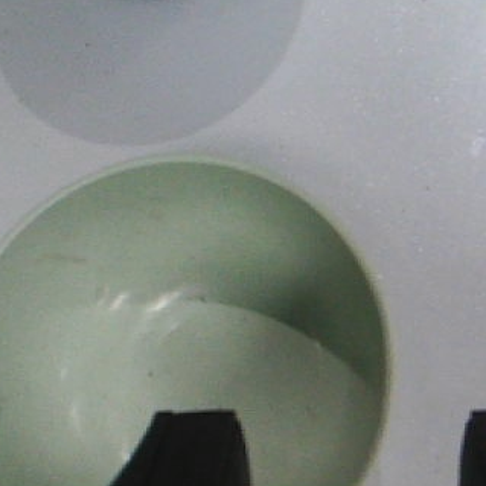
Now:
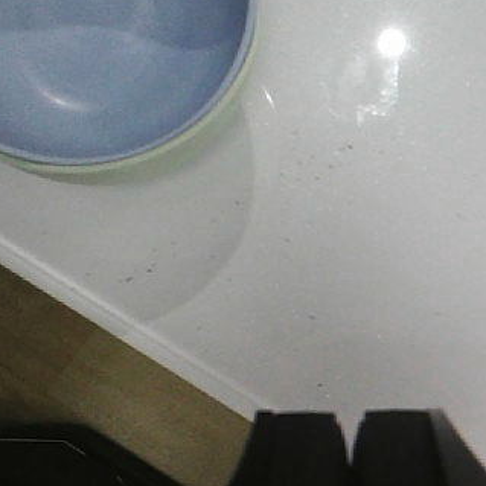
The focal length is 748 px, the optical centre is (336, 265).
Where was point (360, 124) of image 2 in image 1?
out of view
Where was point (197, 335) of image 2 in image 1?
out of view
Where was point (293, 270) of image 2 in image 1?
out of view
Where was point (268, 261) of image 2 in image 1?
out of view
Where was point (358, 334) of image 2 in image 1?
out of view
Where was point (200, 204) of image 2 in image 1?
out of view
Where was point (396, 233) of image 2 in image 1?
out of view
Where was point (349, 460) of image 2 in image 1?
on the gripper
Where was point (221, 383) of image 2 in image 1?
out of view
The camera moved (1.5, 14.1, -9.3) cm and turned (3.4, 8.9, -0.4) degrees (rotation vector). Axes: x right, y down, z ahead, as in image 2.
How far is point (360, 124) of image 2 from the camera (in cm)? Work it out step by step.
Same point in image 1: out of view, so can't triangulate
Estimated depth ≈ 34.5 cm
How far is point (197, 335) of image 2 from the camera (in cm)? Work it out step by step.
Same point in image 1: out of view, so can't triangulate
Estimated depth ≈ 31.6 cm
